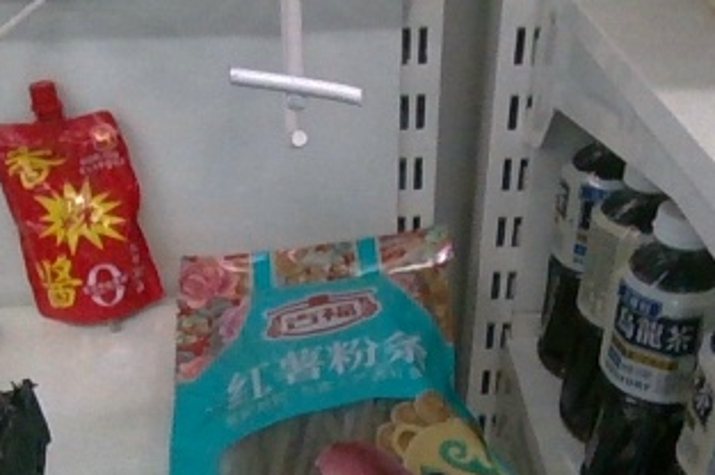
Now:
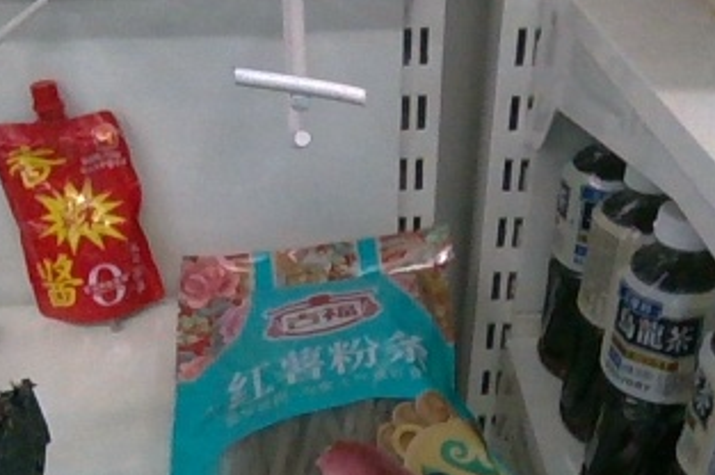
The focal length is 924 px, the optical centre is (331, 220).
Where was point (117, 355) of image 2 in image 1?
[117, 355]
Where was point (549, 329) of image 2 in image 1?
[548, 329]
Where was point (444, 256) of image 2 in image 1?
[443, 256]
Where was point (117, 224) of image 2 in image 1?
[116, 225]
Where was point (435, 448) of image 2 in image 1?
[434, 448]
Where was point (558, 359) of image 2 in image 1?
[558, 358]
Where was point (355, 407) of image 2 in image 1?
[354, 407]
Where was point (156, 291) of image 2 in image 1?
[155, 291]
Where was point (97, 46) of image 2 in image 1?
[95, 47]
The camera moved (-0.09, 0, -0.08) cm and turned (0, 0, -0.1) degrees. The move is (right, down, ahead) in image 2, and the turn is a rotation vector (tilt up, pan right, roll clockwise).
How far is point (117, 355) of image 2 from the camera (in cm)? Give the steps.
Match in image 1: (117, 355)
Lens distortion: small
With the camera's turn undone = (117, 355) rotated by (0, 0, 0.1) degrees = (117, 355)
Parallax in x = 117 - 117 = 0 px, too small to triangulate
Estimated depth ~ 63.8 cm
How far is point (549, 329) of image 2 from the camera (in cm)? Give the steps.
Match in image 1: (548, 329)
Lens distortion: small
With the camera's turn undone = (548, 329) rotated by (0, 0, 0.1) degrees = (548, 329)
Parallax in x = 548 - 549 = -1 px, too small to triangulate
Estimated depth ~ 69.0 cm
